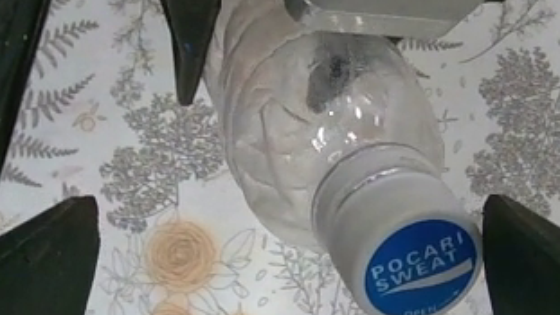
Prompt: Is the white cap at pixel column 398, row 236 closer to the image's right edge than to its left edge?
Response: yes

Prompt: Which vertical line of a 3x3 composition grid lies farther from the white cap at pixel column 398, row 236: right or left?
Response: left

